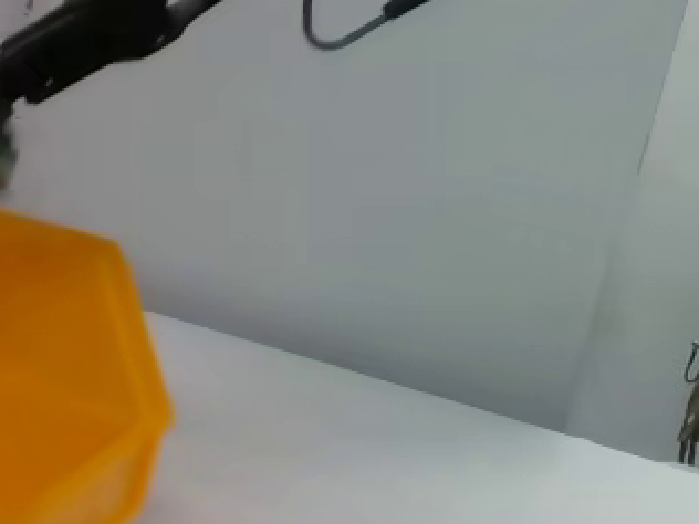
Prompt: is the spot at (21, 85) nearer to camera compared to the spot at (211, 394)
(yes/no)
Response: Yes

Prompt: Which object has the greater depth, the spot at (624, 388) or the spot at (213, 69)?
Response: The spot at (624, 388)

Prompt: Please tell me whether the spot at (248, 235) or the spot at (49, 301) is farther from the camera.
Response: The spot at (248, 235)

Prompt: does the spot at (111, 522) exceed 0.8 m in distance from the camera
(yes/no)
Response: No

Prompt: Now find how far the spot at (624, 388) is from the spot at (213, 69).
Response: About 1.883 m

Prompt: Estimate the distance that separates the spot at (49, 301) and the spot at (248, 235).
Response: About 0.370 m

